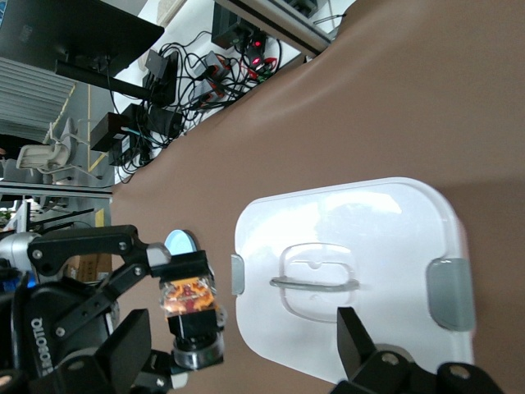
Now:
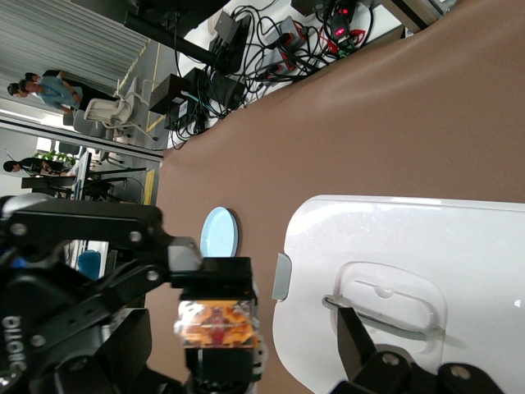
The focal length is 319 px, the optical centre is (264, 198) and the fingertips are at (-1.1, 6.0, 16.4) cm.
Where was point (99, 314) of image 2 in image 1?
[104, 304]
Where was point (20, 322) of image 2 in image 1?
[42, 322]
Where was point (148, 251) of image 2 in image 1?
[132, 255]
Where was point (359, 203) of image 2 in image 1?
[288, 199]
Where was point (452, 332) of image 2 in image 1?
[363, 281]
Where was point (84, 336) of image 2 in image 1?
[93, 323]
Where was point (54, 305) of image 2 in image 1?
[68, 306]
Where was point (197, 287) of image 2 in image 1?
[170, 274]
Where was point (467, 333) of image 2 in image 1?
[372, 278]
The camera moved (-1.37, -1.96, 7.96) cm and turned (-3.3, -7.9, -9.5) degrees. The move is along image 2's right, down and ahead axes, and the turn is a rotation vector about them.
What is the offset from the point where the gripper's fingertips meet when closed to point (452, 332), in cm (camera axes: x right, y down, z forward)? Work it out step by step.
Match in image 1: (363, 281)
Lens distortion: small
Corrected for the turn = (363, 281) rotated by (3.3, 7.9, 9.5) degrees = (397, 285)
Shift in x = 397 − 452 = -55 px
Pixels from centre = 397 − 264 = 133 px
Depth = (focal length × move right − pixels from centre × move ahead) ÷ shift = (319 × (-1.37) − 133 × 7.96) ÷ (-55) = (-437.03 − 1058.68) ÷ (-55) = -1495.71 ÷ (-55) = 27.2 cm
Right of the camera ≈ 16.2 cm
Down from the camera ≈ 11.7 cm
From the fingertips = (right, down, depth) − fingertips = (16.2, 11.7, 27.2) − (-1.1, 6.0, 16.4) = (17.3, 5.7, 10.8) cm
Would the fingertips close on that exact spot? no
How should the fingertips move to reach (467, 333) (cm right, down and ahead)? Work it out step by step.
Match in image 1: (372, 278)
Lens distortion: small
Corrected for the turn = (372, 278) rotated by (3.3, 7.9, 9.5) degrees = (407, 284)
Shift in x = 407 − 467 = -60 px
Pixels from centre = 407 − 264 = 143 px
Depth = (focal length × move right − pixels from centre × move ahead) ÷ shift = (319 × (-1.37) − 143 × 7.96) ÷ (-60) = (-437.03 − 1138.28) ÷ (-60) = -1575.31 ÷ (-60) = 26.3 cm
Right of the camera ≈ 17.0 cm
Down from the camera ≈ 11.3 cm
From the fingertips = (right, down, depth) − fingertips = (17.0, 11.3, 26.3) − (-1.1, 6.0, 16.4) = (18.1, 5.3, 9.9) cm
Would the fingertips close on that exact spot? no
